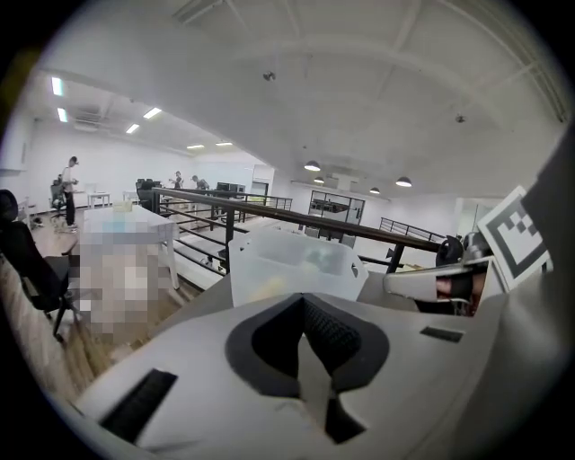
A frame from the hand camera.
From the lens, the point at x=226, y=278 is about 0.511 m away.
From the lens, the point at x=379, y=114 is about 2.187 m away.
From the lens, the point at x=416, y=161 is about 3.286 m away.
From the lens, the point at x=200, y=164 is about 4.576 m away.
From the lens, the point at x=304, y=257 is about 0.537 m away.
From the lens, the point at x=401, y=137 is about 2.646 m away.
